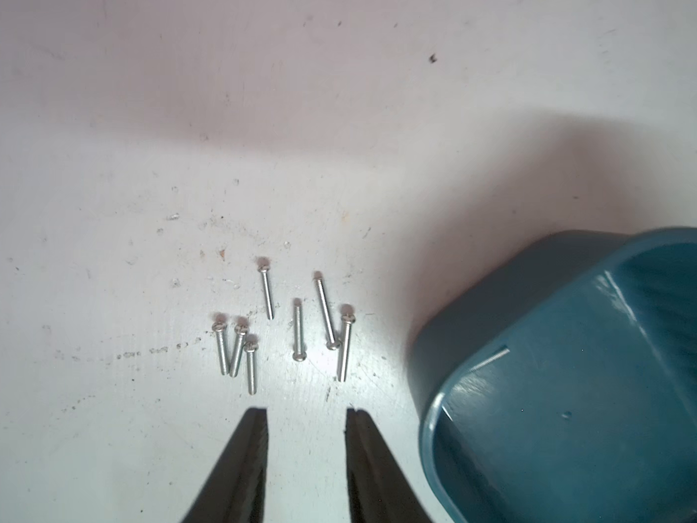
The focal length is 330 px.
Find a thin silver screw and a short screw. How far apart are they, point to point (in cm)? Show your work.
Thin silver screw: at (347, 316), depth: about 20.5 cm
Short screw: at (241, 329), depth: about 20.7 cm
Offset across the image: about 6.6 cm
Depth offset = 20.7 - 20.5 = 0.2 cm
Distance = sqrt(offset across the image^2 + depth offset^2) = sqrt(6.6^2 + 0.2^2) = 6.6 cm
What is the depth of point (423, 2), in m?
0.179
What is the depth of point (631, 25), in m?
0.180
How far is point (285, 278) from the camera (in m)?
0.207
